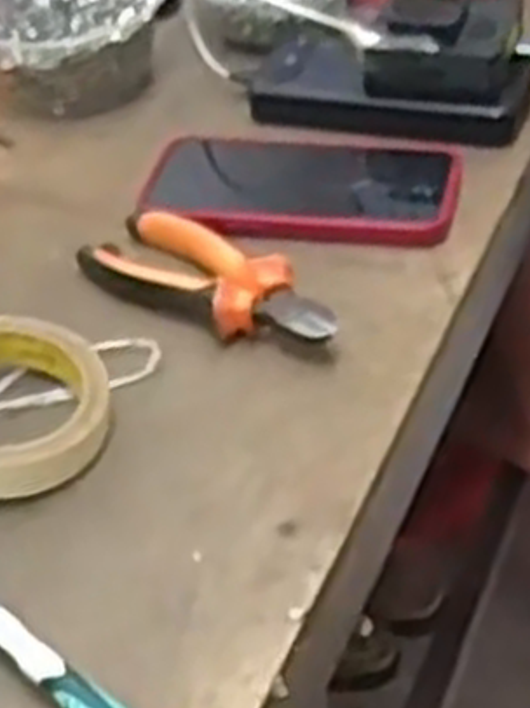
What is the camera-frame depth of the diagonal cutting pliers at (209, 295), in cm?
68.8
